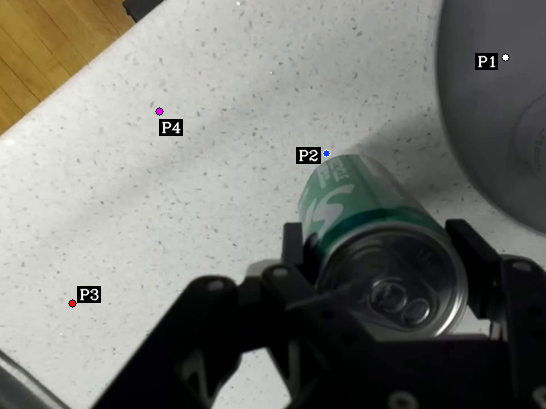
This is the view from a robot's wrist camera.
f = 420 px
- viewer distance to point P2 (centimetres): 26.6
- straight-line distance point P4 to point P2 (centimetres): 10.7
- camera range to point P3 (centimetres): 32.0
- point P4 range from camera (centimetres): 26.3
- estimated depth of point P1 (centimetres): 23.8
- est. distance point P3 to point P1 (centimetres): 33.7
